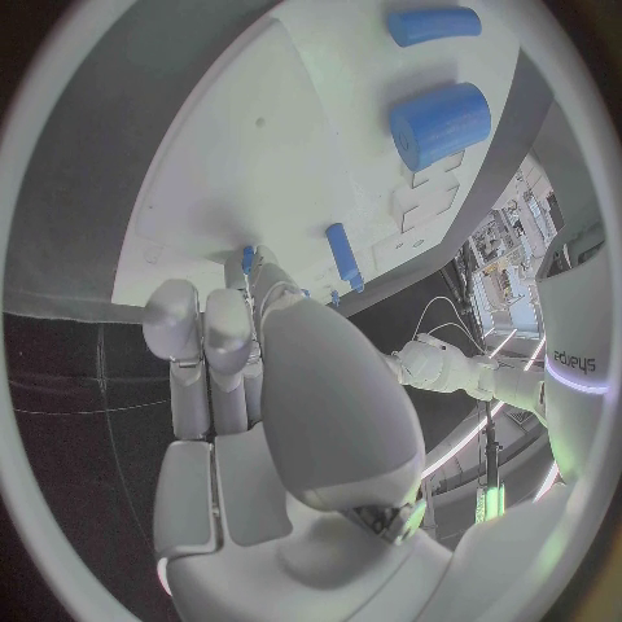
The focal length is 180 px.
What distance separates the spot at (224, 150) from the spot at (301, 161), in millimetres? 45 mm.
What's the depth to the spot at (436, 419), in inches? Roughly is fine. 34 in.
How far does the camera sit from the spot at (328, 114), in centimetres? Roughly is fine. 7 cm.
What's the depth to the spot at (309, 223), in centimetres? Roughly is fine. 14 cm.
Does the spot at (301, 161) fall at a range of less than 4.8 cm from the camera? No.
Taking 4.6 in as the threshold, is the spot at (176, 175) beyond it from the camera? No.
